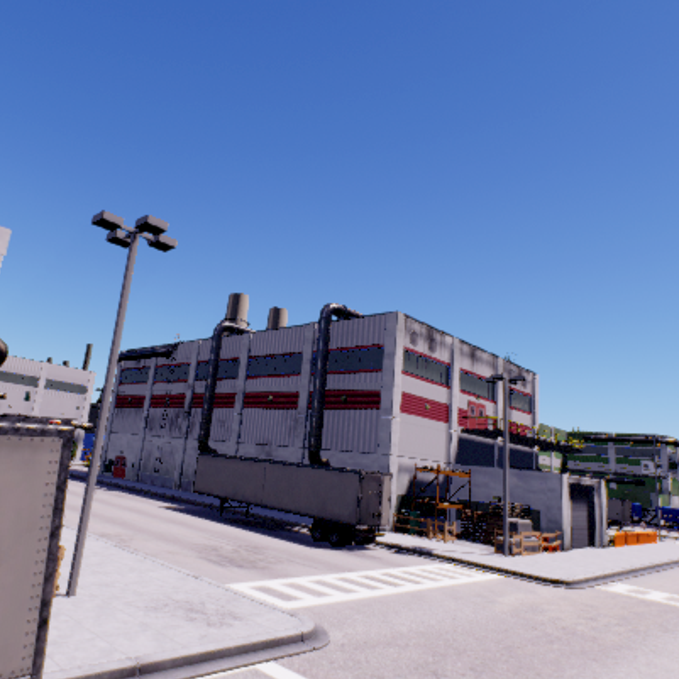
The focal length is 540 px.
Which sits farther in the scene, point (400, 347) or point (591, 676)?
point (400, 347)

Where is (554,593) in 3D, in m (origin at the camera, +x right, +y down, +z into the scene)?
(8.51, 10.29, 23.37)

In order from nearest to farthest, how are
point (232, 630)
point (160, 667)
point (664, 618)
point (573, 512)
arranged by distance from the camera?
point (160, 667) < point (232, 630) < point (664, 618) < point (573, 512)

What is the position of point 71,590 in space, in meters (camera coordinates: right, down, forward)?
(-6.68, 6.24, 12.93)

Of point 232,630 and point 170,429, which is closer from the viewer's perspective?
point 232,630

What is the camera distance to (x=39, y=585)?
5720 millimetres

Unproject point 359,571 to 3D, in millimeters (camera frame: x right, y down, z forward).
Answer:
(687, 9521, 22686)

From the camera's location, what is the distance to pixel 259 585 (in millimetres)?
17987

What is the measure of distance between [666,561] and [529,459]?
1683 centimetres

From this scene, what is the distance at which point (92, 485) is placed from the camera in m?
13.5

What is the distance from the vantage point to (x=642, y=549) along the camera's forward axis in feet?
150

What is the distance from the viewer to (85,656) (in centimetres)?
952

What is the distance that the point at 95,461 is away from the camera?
13.6 meters

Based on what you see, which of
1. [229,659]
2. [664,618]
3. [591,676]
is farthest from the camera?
[664,618]

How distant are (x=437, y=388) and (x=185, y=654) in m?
34.4

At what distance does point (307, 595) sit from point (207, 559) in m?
5.49

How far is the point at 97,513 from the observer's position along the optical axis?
30.0 m

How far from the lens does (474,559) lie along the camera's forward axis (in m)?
28.4

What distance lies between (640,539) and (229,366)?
39131 millimetres

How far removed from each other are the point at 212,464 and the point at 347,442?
32.2 ft

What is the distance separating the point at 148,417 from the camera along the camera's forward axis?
2279 inches

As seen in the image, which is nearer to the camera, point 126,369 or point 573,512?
point 573,512

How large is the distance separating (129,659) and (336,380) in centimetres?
3250
